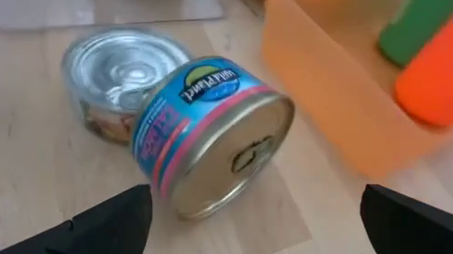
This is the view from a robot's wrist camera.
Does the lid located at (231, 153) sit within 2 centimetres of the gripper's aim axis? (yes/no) yes
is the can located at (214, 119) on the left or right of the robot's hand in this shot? left
